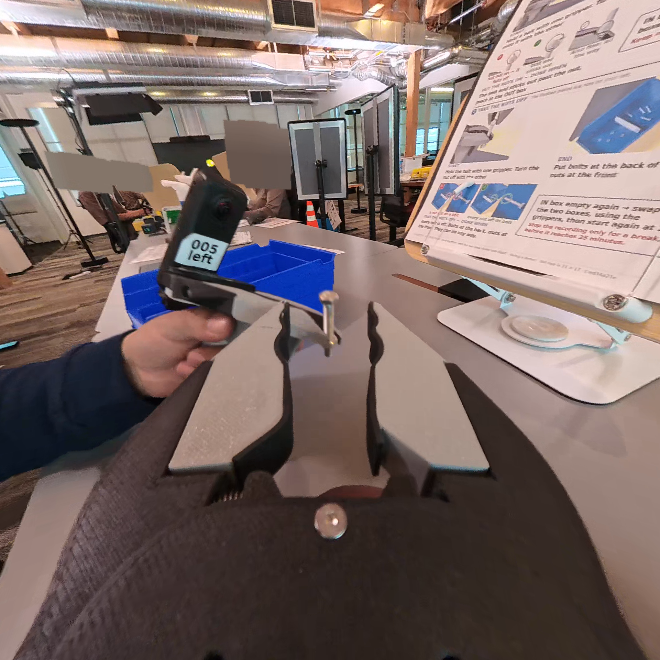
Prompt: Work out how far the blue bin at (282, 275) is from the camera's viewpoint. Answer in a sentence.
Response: Looking through the camera, the blue bin at (282, 275) is about 38.7 cm away.

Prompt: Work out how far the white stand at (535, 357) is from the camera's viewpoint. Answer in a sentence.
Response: Looking through the camera, the white stand at (535, 357) is about 32.9 cm away.

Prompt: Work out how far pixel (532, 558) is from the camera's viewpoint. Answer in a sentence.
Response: Looking through the camera, pixel (532, 558) is about 4.8 cm away.

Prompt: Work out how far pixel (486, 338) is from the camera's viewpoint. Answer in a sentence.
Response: Looking through the camera, pixel (486, 338) is about 37.1 cm away.

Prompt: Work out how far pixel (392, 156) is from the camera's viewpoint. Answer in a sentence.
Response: Looking through the camera, pixel (392, 156) is about 95.0 cm away.

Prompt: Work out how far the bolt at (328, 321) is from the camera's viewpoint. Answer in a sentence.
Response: Looking through the camera, the bolt at (328, 321) is about 15.7 cm away.

